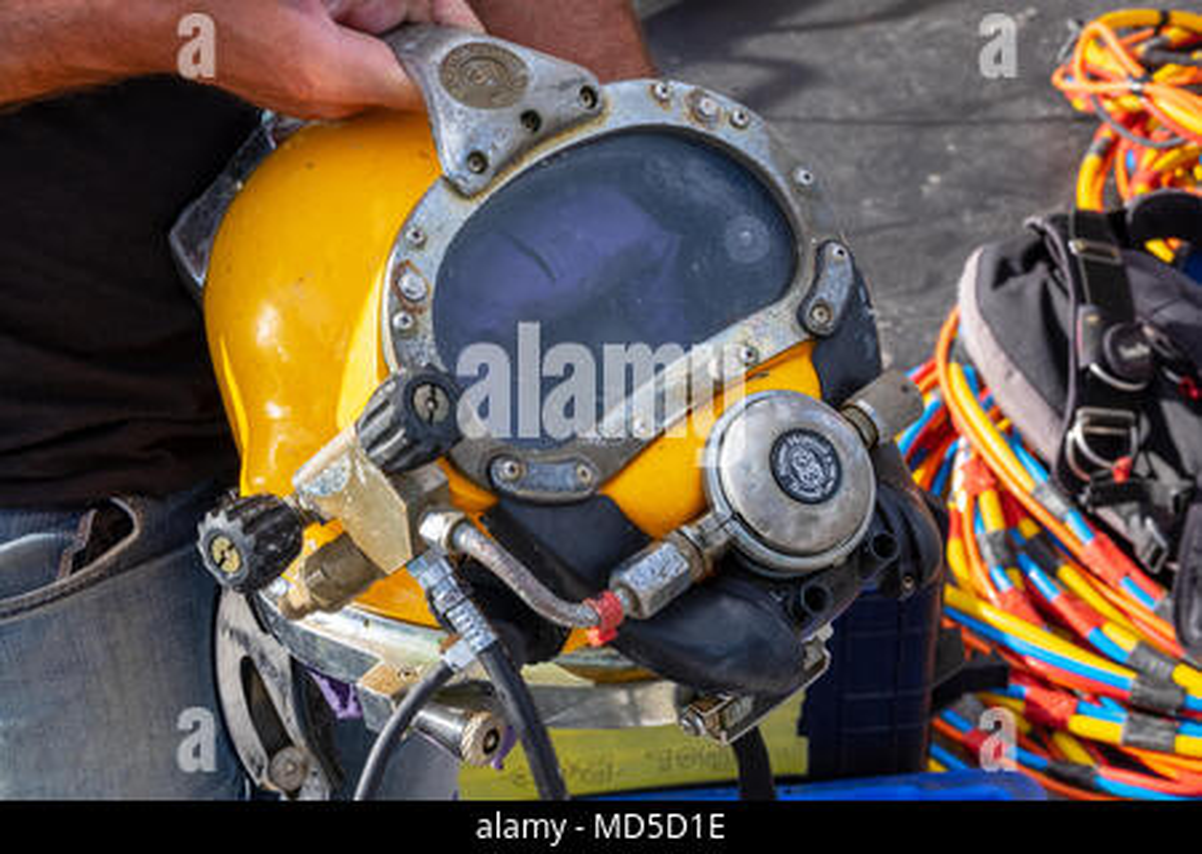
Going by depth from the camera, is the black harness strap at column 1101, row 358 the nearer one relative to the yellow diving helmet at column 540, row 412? Nope.
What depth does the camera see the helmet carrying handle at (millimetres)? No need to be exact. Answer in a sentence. The distance between the lens and the helmet carrying handle is 1008 mm.
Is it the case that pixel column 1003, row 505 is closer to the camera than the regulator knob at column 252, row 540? Nope.
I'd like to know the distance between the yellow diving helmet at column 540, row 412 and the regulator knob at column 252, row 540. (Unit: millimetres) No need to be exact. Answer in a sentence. The segment joining the yellow diving helmet at column 540, row 412 and the regulator knob at column 252, row 540 has a length of 155 mm.
